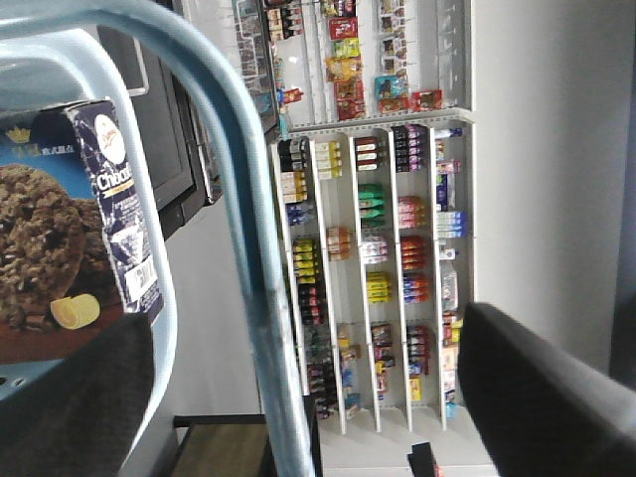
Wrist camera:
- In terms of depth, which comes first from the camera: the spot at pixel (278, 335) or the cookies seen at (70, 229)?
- The spot at pixel (278, 335).
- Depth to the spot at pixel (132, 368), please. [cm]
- 9.4 cm.
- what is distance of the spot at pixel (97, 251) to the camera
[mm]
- 232 mm.
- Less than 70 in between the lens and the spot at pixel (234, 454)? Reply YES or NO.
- NO.
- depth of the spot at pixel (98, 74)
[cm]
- 25.7 cm.
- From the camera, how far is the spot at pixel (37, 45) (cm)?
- 23.2 cm.
